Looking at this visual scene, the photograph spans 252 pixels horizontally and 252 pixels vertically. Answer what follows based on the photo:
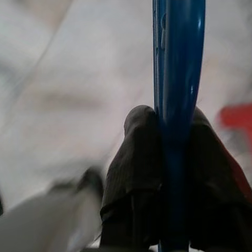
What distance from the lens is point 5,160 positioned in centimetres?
58.5

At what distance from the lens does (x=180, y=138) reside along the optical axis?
6.5cm

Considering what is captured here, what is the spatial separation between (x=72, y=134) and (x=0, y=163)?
20.3 centimetres

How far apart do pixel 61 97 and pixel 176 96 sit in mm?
583

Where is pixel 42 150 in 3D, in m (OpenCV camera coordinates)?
(-0.227, 0.068, 0.591)

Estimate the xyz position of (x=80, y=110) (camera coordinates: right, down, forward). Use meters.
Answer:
(-0.129, -0.045, 0.604)

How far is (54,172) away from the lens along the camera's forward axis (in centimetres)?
58.8

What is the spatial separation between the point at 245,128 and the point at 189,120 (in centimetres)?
56.6

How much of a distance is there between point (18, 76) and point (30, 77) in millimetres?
33

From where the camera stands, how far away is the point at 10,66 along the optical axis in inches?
23.73

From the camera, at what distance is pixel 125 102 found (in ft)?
2.008

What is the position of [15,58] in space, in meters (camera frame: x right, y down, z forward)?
(-0.309, -0.191, 0.605)

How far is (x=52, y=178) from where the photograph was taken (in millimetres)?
586

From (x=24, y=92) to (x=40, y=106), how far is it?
57mm

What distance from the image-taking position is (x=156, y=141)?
6.8cm

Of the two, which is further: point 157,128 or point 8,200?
point 8,200

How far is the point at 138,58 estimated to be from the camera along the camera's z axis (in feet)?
2.040

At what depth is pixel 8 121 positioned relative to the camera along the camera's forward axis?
1.940 feet

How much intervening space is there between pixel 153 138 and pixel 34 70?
0.621 meters

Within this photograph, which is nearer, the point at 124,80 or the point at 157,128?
the point at 157,128

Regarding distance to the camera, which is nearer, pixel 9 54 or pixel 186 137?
pixel 186 137
